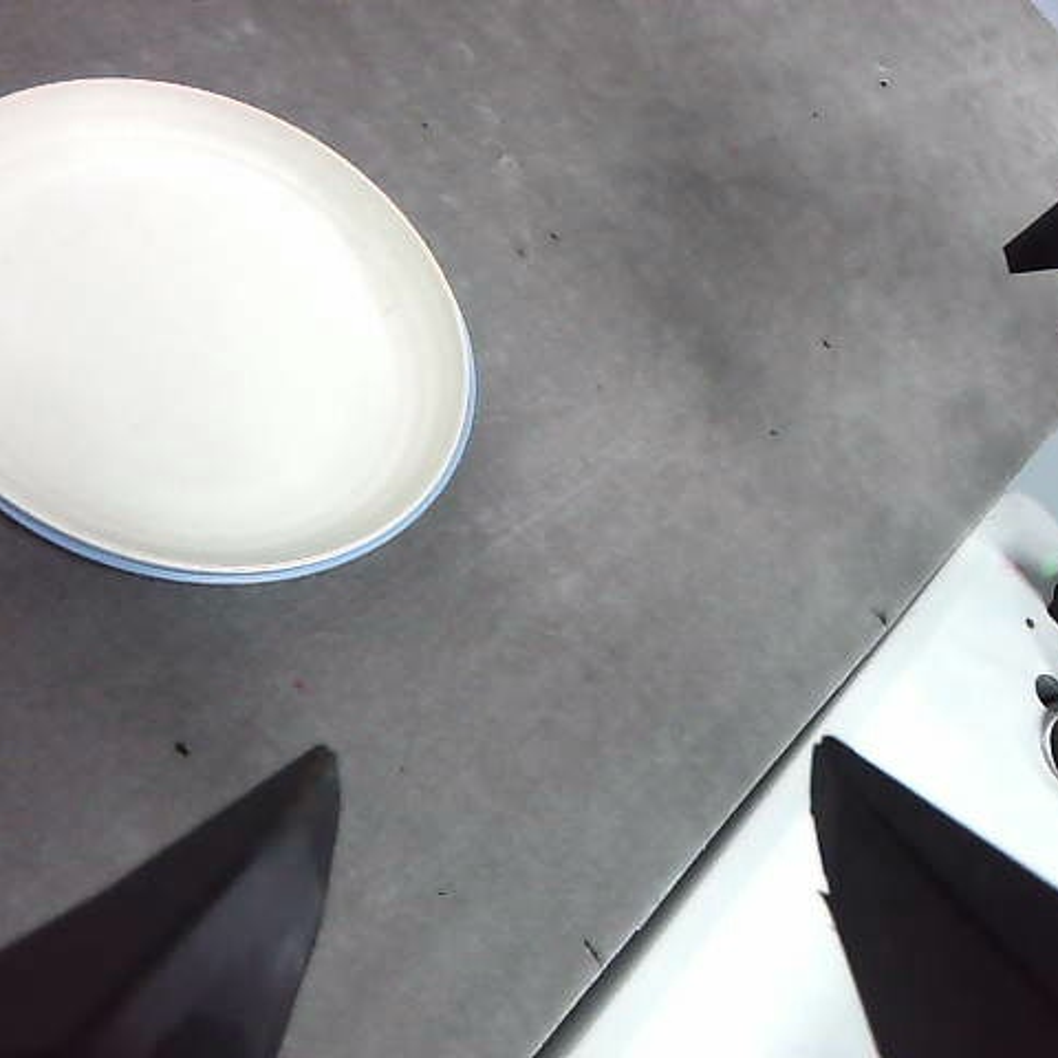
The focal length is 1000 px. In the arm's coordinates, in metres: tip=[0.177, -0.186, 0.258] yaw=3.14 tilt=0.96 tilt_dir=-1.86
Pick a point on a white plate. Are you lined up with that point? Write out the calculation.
White plate: at (168, 329)
Where the gripper would land if it went straight down: (296, 999)
Offset right in the image ≈ -0.083 m
Offset up in the image ≈ 0.230 m
Image right, in the arm's axes = (cos(yaw), sin(yaw)) = (cos(3.14), sin(3.14)) = (-1.000, 0.002)
Image up, in the arm's axes = (-sin(yaw), cos(yaw)) = (-0.002, -1.000)
Move = offset right × image right + offset up × image up = -0.083 × (-1.000, 0.002) + 0.230 × (-0.002, -1.000) = (0.083, -0.230) m
Goal = tip + move = (0.177, -0.186) + (0.083, -0.230) = (0.260, -0.416) m
Distance to move = √(0.083² + (-0.230)²) = 0.245 m
Lined up (within 0.02 m)? 0.245 ≥ 0.02, so no
